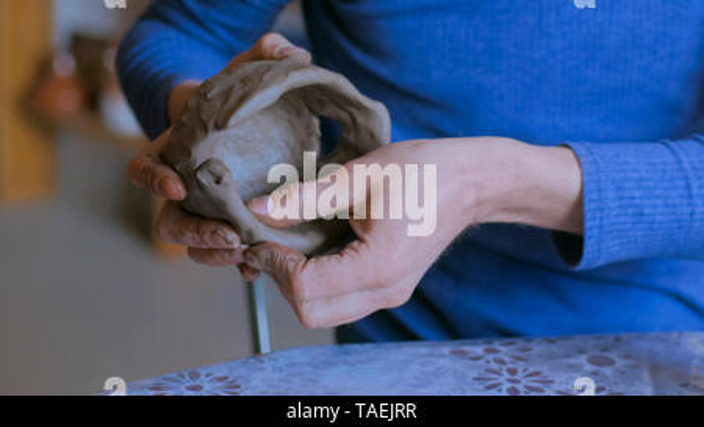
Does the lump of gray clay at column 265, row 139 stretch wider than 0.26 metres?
no
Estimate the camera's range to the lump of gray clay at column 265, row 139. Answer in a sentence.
The distance from the camera to the lump of gray clay at column 265, row 139 is 0.751 metres.
